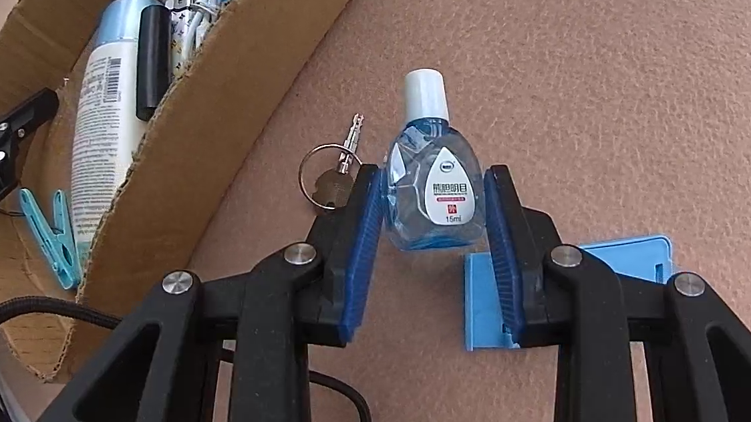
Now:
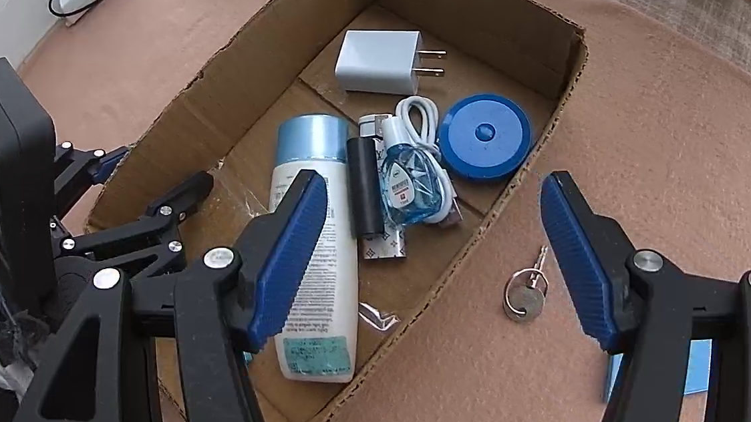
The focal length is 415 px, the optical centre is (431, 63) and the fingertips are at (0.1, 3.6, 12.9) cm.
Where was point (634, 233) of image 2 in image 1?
[489, 92]
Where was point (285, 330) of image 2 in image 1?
[76, 236]
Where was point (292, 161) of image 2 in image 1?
[95, 50]
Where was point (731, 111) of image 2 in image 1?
out of view
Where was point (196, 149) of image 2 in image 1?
[38, 65]
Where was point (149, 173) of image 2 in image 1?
out of view
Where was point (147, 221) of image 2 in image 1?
out of view
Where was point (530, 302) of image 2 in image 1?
[340, 196]
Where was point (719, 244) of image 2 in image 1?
[631, 106]
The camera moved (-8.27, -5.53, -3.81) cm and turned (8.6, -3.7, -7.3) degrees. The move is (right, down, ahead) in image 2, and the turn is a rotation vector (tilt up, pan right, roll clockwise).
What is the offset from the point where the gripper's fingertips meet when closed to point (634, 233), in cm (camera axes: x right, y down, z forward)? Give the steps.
Same point in image 1: (489, 92)
Lens distortion: too large to triangulate
Estimated depth: about 19.6 cm
Right of the camera: about 11.3 cm
Down from the camera: about 9.4 cm
Offset = (right, down, depth) - fingertips = (11.3, 9.4, 19.6) - (0.1, 3.6, 12.9) = (11.2, 5.8, 6.7) cm
Between the fingers? no
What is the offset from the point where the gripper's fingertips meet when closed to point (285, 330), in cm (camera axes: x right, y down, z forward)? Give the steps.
Same point in image 1: (76, 236)
Lens distortion: too large to triangulate
Estimated depth: about 15.2 cm
Right of the camera: about -6.7 cm
Down from the camera: about 12.2 cm
Offset = (right, down, depth) - fingertips = (-6.7, 12.2, 15.2) - (0.1, 3.6, 12.9) = (-6.8, 8.6, 2.3) cm
Between the fingers? no
